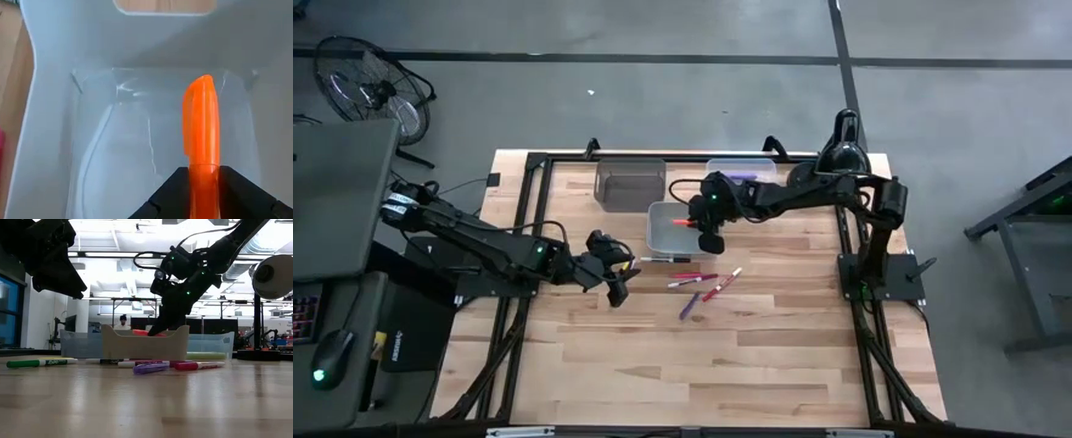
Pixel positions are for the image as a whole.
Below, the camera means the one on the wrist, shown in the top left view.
estimated depth of the orange marker located at (200, 124) - 0.099 metres
claw alignment to the orange marker located at (200, 124) - 0.004 metres left, 0.024 metres up
